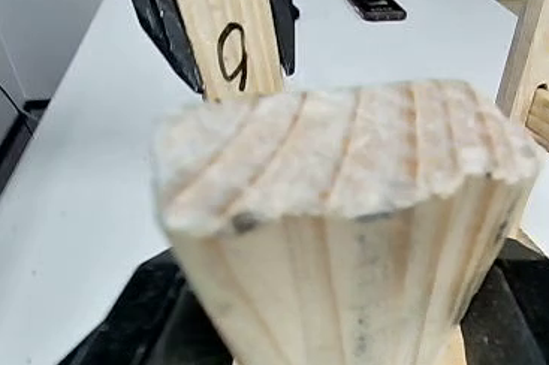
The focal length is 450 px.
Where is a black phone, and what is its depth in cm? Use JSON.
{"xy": [374, 2], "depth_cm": 77.5}
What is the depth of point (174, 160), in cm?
6.2
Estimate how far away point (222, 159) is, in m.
0.061
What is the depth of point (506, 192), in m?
0.063
